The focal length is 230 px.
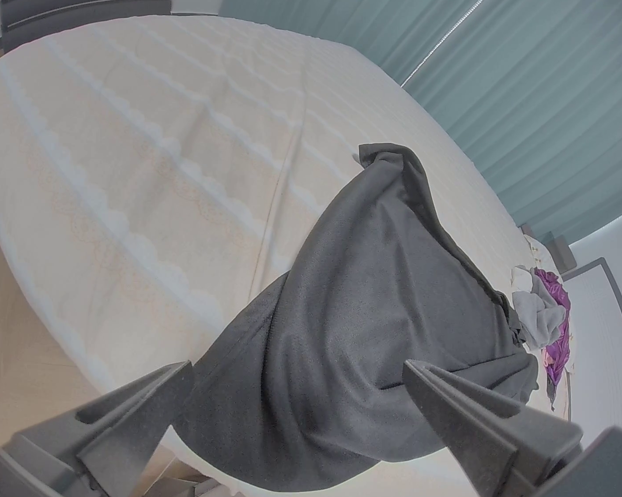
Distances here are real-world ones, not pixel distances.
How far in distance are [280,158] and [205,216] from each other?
109mm

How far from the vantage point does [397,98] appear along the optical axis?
767 millimetres

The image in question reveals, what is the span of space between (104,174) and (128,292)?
0.095 metres

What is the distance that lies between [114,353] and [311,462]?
5.41 inches

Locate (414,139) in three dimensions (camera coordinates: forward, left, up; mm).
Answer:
(546, -275, 289)

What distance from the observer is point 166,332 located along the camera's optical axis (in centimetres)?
11.6

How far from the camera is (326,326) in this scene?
159 millimetres

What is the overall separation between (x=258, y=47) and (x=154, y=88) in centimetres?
29.8

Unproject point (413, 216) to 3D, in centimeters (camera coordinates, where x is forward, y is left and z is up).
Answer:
(32.0, -15.0, 4.8)

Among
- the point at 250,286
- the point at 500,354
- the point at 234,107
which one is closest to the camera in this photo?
the point at 250,286

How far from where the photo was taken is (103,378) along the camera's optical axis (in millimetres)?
90

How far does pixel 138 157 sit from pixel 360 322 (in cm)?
22.5

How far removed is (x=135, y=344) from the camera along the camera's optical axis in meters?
0.104

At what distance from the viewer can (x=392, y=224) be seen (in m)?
0.267

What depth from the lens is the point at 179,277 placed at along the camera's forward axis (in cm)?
13.3

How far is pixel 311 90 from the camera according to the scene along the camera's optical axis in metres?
0.358

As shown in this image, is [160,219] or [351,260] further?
[351,260]

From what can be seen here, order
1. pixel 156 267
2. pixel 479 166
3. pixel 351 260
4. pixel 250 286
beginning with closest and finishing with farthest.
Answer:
pixel 156 267, pixel 250 286, pixel 351 260, pixel 479 166

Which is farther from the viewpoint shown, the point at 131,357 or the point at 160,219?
the point at 160,219

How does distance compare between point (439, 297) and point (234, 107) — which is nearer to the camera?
point (234, 107)

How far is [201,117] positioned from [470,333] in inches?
17.00

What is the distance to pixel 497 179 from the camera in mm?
1273

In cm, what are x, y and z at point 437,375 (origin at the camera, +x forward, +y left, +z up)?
(7.1, -4.7, -4.6)
